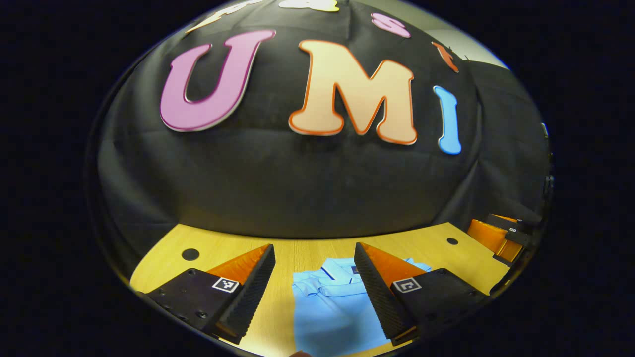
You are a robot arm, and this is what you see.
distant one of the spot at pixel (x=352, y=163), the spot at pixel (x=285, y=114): spot at pixel (x=352, y=163)
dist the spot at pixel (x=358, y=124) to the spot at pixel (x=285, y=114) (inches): 6
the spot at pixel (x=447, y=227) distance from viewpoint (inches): 19
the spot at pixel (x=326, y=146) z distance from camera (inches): 12
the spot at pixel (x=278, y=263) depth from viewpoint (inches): 12
